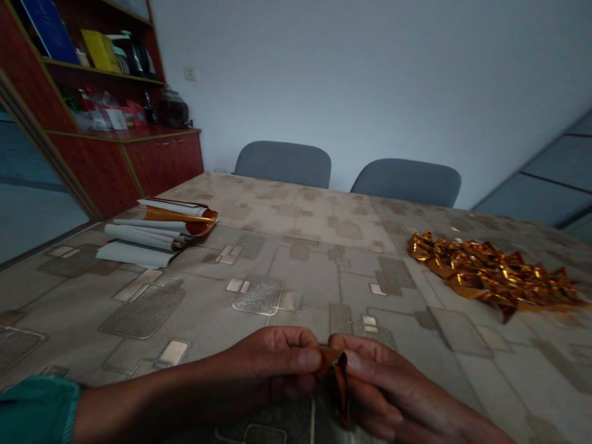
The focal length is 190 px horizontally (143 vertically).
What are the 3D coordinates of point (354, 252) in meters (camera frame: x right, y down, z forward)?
(0.125, 0.088, 0.433)

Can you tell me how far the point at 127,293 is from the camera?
264mm

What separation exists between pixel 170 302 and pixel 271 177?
2.134ft

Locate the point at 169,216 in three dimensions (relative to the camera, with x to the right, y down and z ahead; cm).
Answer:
(-26.5, -1.6, 39.1)

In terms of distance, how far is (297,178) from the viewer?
0.80m

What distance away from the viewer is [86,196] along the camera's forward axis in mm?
1125

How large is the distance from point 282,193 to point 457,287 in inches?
20.86

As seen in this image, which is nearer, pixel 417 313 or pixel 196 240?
pixel 417 313

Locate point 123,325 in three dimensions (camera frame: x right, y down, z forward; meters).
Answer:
(-0.213, 0.170, 0.229)

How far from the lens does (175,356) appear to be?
0.21m

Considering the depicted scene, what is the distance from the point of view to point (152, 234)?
0.992 ft

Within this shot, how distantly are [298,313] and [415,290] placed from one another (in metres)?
0.23

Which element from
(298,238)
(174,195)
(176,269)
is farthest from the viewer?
(174,195)

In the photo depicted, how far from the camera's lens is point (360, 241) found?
1.564 ft

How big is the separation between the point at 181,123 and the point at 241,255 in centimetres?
161.6

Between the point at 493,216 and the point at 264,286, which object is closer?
the point at 264,286

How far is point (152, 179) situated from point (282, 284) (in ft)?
4.35

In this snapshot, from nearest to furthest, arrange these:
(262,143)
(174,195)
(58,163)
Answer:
(174,195)
(262,143)
(58,163)

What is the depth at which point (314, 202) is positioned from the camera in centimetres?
63.7

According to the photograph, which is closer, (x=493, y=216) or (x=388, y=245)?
(x=388, y=245)

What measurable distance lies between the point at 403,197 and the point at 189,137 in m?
1.59

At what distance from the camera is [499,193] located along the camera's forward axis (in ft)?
5.25

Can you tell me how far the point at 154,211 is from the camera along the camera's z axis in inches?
15.61
